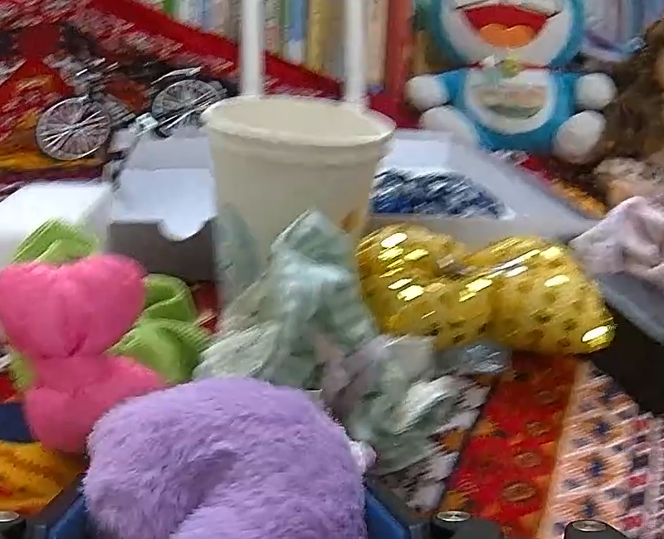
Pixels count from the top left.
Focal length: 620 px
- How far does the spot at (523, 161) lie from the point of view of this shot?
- 64.1 cm.
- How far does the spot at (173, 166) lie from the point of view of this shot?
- 49.2 cm.
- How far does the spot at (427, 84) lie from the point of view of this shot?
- 65.2 cm.
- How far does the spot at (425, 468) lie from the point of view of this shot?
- 20.6 cm.
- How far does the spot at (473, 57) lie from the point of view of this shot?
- 63.1 cm.
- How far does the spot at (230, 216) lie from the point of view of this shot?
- 24.2 cm.
